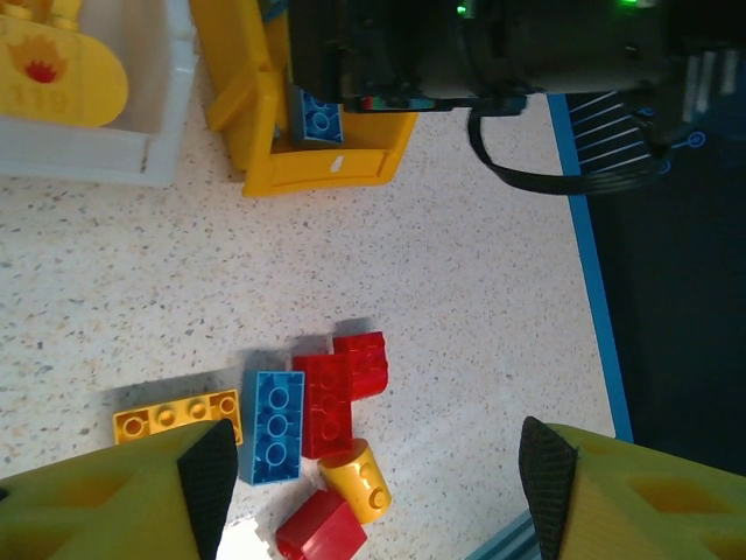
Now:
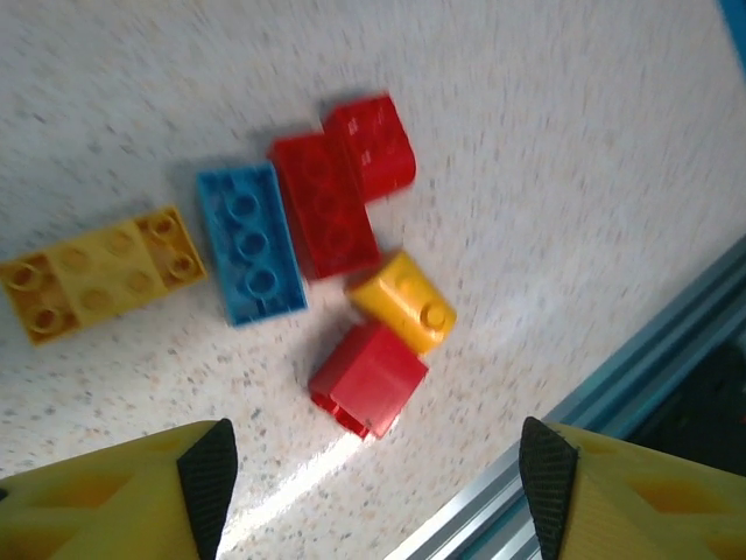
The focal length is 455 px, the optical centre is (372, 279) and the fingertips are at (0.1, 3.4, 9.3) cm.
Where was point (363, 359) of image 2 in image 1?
[327, 524]
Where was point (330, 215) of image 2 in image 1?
[329, 412]
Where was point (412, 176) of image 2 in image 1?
[382, 388]
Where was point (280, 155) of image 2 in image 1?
[308, 366]
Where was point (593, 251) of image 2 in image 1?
[485, 459]
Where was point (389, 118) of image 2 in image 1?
[379, 347]
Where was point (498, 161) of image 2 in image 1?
[436, 383]
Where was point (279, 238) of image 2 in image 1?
[294, 424]
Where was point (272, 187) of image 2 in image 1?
[300, 388]
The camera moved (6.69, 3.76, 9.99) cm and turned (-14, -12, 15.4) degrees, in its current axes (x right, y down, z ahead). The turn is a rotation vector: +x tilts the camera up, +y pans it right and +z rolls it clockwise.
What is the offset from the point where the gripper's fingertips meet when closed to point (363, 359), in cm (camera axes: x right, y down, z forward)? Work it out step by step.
Same point in image 1: (327, 524)
Lens distortion: small
With the camera's turn undone = (327, 524) rotated by (14, 12, -15.4) degrees = (469, 389)
Parallax in x = 469 − 363 = 106 px
Pixels from centre = 469 − 372 = 97 px
Depth = (focal length × move right − pixels from centre × move ahead) / parallax = (455 × 6.69 − 97 × 9.99) / 106 = (3043.95 − 969.03) / 106 = 2074.92 / 106 = 19.6 cm
Right of the camera = (x − centre x) × depth / focal length = (363 − 372) × 19.6 / 455 = -0.4 cm
Down from the camera = (y − centre y) × depth / focal length = (359 − 279) × 19.6 / 455 = 3.4 cm
Offset = (right, down, depth) − fingertips = (-0.4, 3.4, 19.6) − (0.1, 3.4, 9.3) = (-0.5, 0.0, 10.3) cm
Would closing now pinch that exact spot? no
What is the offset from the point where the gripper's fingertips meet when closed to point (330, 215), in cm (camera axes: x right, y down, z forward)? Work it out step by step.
Same point in image 1: (329, 412)
Lens distortion: small
With the camera's turn undone = (329, 412) rotated by (14, 12, -15.4) degrees = (445, 292)
Parallax in x = 445 − 330 = 115 px
Pixels from centre = 445 − 372 = 73 px
Depth = (focal length × move right − pixels from centre × move ahead) / parallax = (455 × 6.69 − 73 × 9.99) / 115 = (3043.95 − 729.27) / 115 = 2314.68 / 115 = 20.1 cm
Right of the camera = (x − centre x) × depth / focal length = (330 − 372) × 20.1 / 455 = -1.9 cm
Down from the camera = (y − centre y) × depth / focal length = (215 − 279) × 20.1 / 455 = -2.8 cm
Offset = (right, down, depth) − fingertips = (-1.9, -2.8, 20.1) − (0.1, 3.4, 9.3) = (-2.0, -6.2, 10.8) cm
Would closing now pinch that exact spot? no
